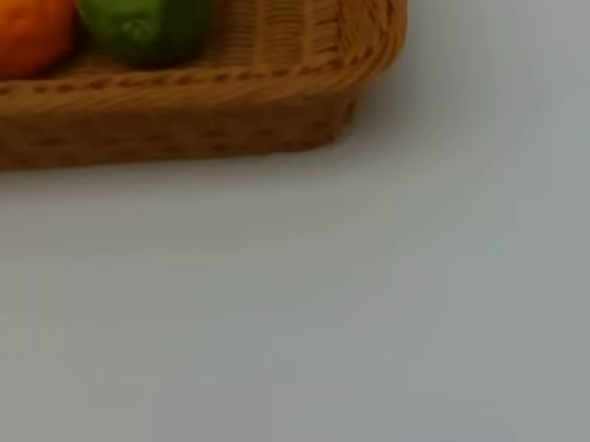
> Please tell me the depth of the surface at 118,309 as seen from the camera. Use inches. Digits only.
19.1
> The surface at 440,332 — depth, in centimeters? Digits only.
45.4
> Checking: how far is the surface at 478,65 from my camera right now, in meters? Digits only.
0.571
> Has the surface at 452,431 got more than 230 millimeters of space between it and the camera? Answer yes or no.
yes
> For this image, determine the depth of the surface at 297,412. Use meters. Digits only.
0.436
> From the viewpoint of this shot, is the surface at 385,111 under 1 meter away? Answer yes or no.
yes
